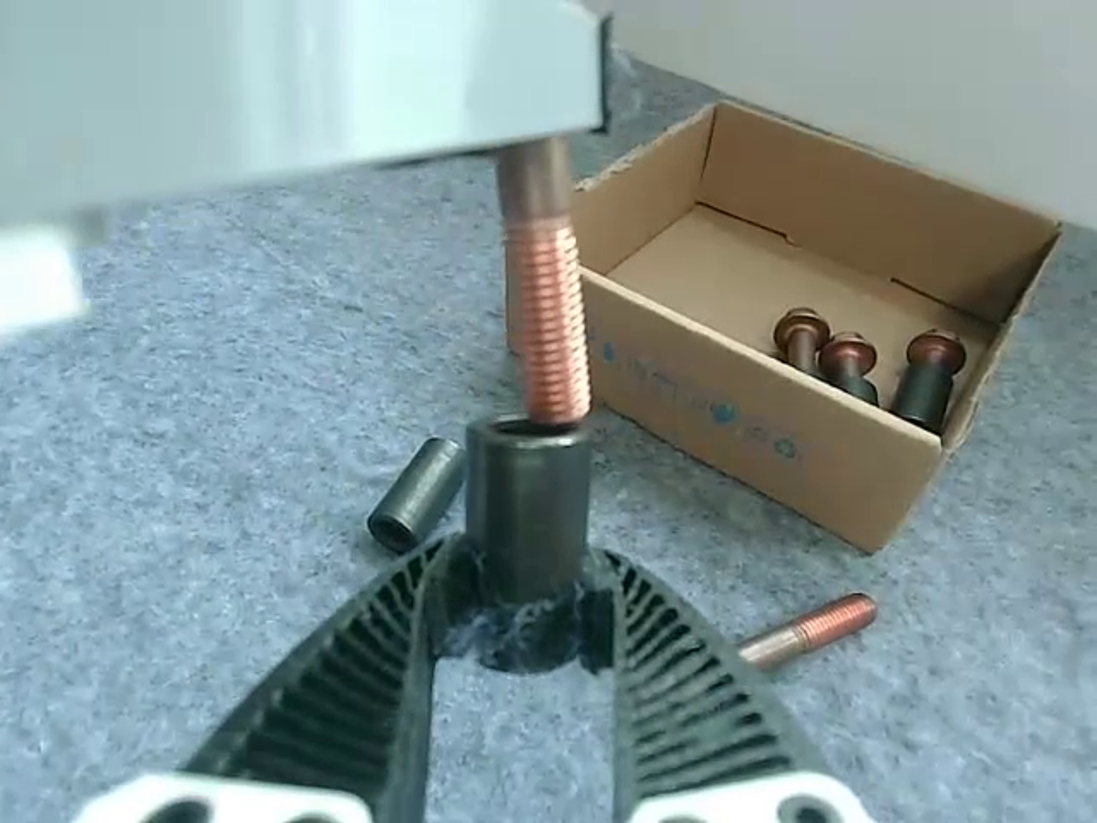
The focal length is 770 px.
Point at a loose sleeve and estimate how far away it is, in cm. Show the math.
Position in the image: (415, 494)
Opposite edges: (398, 478), (445, 513)
Size in pixels = sqrt((445 - 398)**2 + (513 - 478)**2) = 59 px
Real size ~ 1.8 cm
Distance = focal length * real size / size in pixels = 770 * 1.8 / 59 = 23.5 cm
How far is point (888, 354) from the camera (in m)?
0.31
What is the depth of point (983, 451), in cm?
28.0
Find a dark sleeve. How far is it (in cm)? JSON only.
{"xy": [528, 504], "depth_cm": 10.4}
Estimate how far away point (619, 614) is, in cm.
10.5
